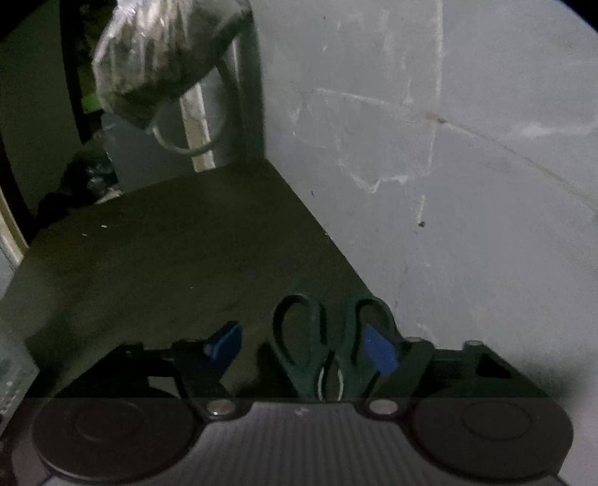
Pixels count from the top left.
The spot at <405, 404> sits 2.0 in from the camera.
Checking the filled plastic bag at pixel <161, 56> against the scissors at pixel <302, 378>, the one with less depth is the scissors.
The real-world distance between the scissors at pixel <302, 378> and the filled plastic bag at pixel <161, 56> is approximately 15.6 in.
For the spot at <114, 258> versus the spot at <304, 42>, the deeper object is the spot at <114, 258>.
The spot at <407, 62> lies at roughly 4.1 in from the camera.
